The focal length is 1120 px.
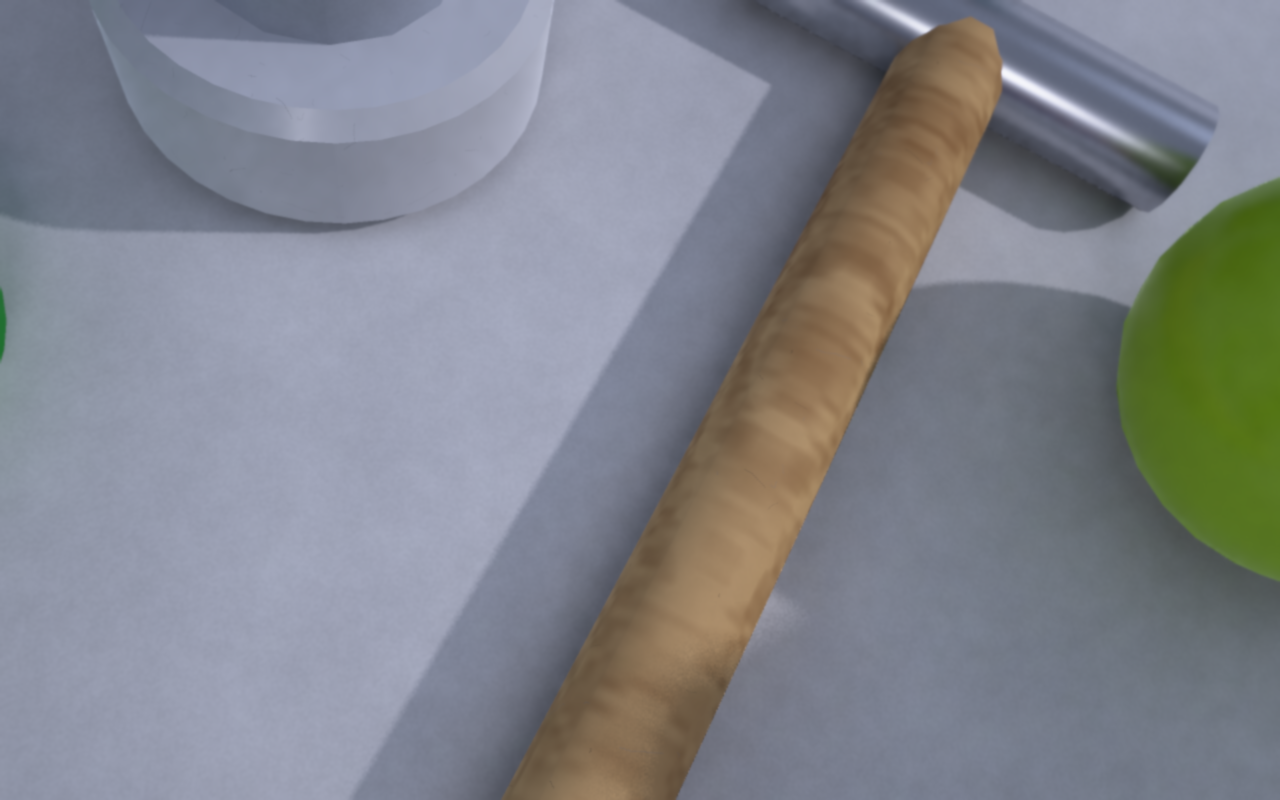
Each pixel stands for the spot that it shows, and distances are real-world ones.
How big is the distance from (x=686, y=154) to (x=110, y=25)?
0.115 m

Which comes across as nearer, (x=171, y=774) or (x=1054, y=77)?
(x=171, y=774)

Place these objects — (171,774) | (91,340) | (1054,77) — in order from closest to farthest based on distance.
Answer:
1. (171,774)
2. (91,340)
3. (1054,77)

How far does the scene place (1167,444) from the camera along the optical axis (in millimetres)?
200

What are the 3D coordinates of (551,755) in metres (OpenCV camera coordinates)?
(-0.014, 0.055, 0.172)

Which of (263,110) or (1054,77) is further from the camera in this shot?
(1054,77)

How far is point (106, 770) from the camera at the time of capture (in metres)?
0.179

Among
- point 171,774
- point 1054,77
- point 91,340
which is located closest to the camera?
point 171,774

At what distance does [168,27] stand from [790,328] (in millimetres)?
121

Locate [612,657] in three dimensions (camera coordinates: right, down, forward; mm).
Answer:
(-4, 41, 178)

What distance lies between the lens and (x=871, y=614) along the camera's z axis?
0.697 feet

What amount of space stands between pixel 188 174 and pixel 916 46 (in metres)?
0.153

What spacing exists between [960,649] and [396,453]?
4.45 inches

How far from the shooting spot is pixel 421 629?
0.196 metres

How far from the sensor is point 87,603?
0.617 ft

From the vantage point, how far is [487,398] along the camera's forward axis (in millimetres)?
215

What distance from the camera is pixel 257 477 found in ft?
0.660

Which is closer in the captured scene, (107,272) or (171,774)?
(171,774)

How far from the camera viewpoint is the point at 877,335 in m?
0.210

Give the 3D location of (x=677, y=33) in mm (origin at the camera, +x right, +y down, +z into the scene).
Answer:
(9, -84, 256)

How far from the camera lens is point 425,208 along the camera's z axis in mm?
223

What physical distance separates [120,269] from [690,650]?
0.129 metres

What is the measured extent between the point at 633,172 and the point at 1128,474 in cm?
12.3
